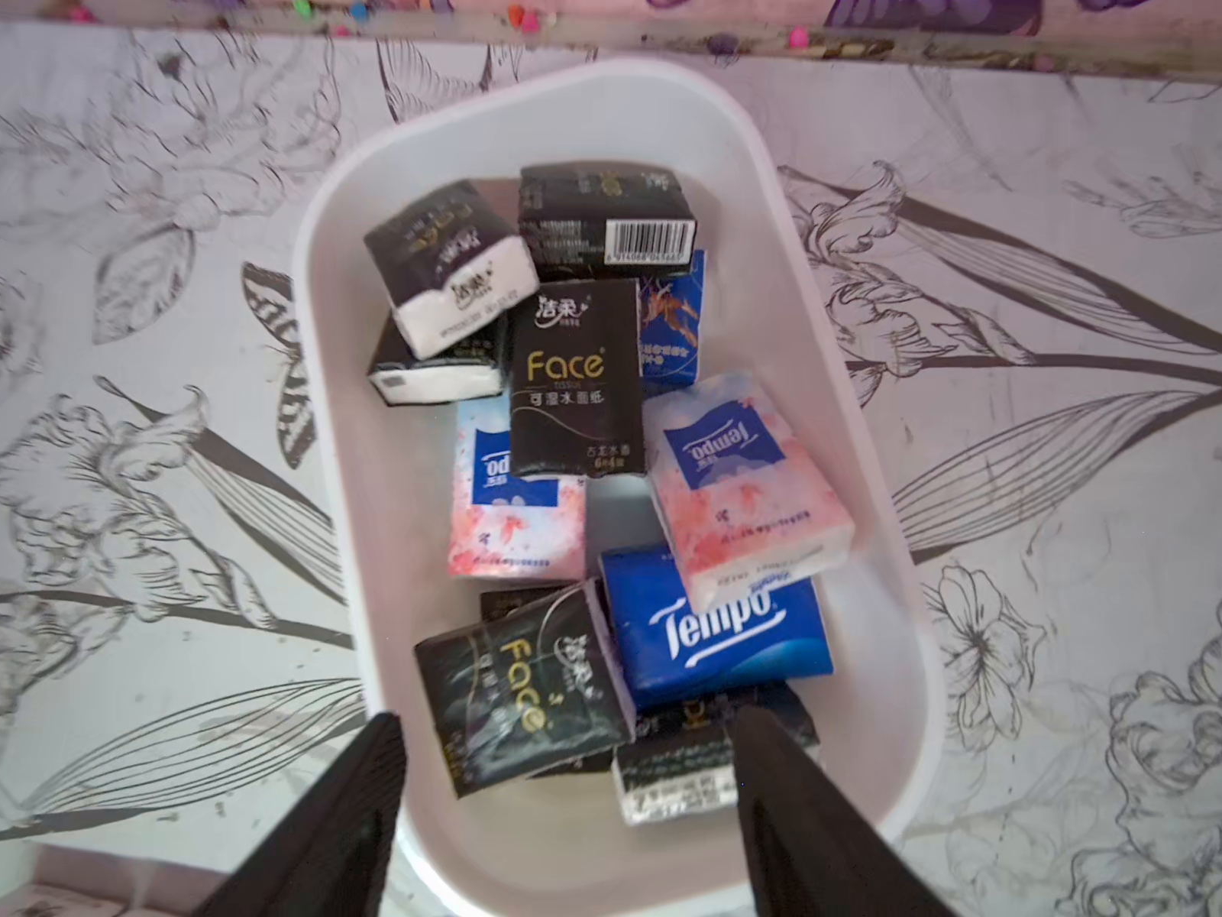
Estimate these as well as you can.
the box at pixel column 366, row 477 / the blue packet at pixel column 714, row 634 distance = 131 millimetres.
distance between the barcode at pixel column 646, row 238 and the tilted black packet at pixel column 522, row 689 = 149 millimetres.
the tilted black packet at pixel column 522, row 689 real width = 63 millimetres.
